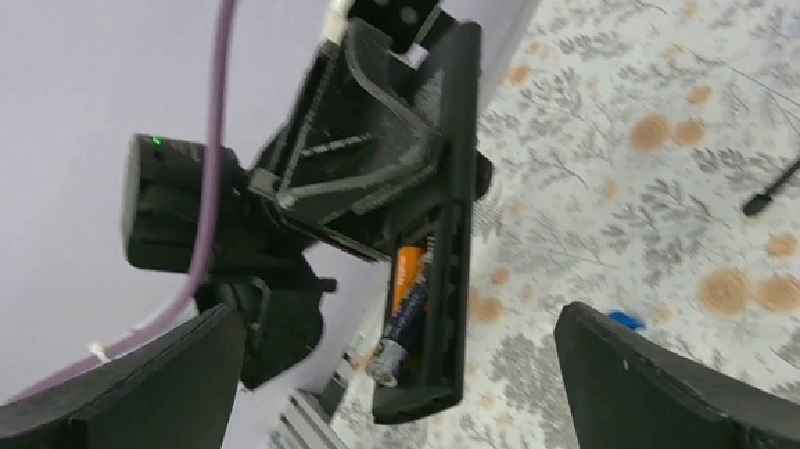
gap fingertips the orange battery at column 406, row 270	4.2 cm
